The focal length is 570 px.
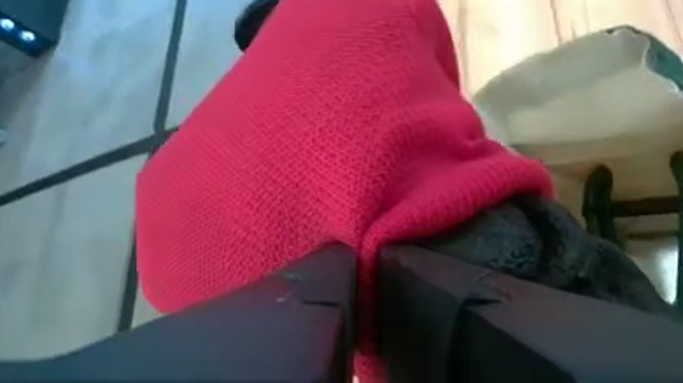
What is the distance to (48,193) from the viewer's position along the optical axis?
7.881 ft

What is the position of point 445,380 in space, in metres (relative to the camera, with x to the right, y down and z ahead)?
(0.012, 0.022, 0.069)

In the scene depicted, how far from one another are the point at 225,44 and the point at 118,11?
3.148 feet

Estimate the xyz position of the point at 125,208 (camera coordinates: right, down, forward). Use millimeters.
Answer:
(-786, 64, 2017)

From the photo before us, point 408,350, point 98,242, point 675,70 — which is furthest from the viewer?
point 98,242

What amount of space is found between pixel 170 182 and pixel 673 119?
0.178 m

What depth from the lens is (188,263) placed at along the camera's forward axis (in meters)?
0.120

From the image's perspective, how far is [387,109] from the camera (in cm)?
11.2

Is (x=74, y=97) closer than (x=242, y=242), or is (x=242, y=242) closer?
(x=242, y=242)

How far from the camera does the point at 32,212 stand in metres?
2.420

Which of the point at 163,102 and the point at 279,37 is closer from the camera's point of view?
the point at 279,37

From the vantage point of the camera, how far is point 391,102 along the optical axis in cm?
11.3

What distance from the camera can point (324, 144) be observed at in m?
0.108

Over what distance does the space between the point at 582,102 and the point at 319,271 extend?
0.166 metres

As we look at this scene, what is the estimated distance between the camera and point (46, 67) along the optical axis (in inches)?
114.64

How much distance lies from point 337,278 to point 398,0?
2.86 inches

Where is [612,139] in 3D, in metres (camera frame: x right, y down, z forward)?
(0.102, -0.020, 0.220)

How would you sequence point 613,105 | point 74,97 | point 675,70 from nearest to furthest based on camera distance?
point 675,70 → point 613,105 → point 74,97

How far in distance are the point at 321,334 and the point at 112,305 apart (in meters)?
2.004

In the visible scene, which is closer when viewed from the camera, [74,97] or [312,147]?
[312,147]

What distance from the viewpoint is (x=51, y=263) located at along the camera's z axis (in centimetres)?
217.5

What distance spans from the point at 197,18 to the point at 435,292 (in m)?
2.339

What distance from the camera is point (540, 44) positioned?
14.49 inches
